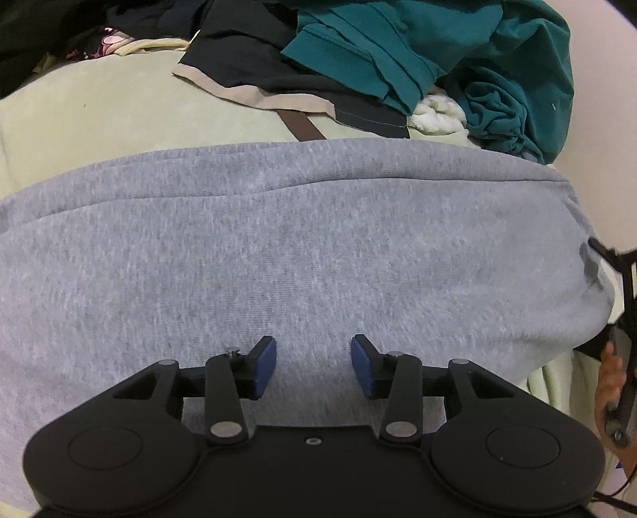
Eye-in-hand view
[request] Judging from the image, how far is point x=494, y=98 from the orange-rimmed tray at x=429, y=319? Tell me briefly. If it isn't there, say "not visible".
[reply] not visible
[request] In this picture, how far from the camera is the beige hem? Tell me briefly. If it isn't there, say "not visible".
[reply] Maybe 0.253 m.
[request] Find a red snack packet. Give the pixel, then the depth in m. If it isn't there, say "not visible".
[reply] not visible
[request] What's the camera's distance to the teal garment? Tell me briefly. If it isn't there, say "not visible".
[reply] The teal garment sits about 0.269 m away.
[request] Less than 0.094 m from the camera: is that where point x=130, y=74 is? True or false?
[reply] False.
